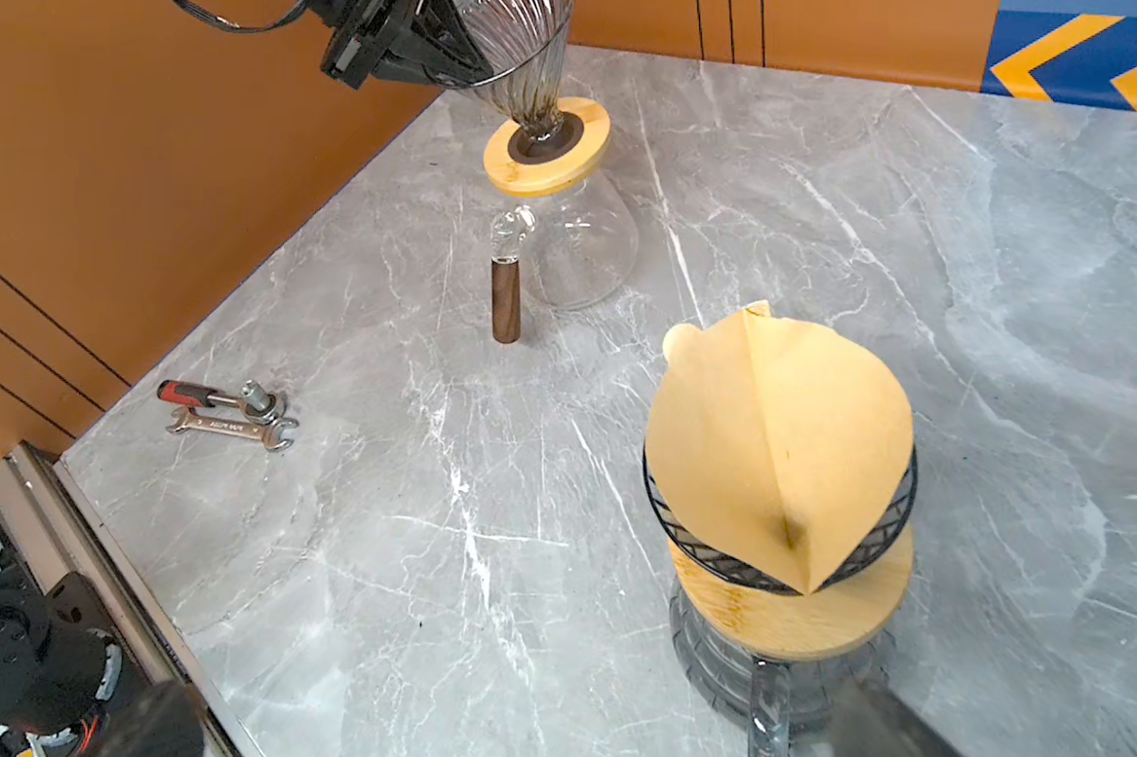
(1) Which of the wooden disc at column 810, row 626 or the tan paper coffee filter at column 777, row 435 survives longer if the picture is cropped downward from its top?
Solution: the wooden disc
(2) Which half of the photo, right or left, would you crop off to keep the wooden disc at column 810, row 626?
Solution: left
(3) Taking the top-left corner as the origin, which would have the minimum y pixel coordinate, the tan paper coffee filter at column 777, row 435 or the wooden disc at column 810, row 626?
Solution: the tan paper coffee filter
